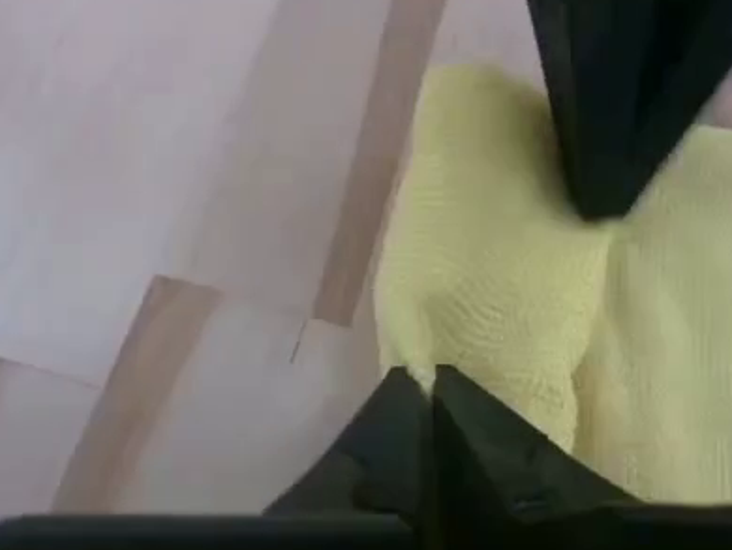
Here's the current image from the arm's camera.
How distant is the yellow cloth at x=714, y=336 from the gripper fingertips, in cm?
=> approx. 6.9cm
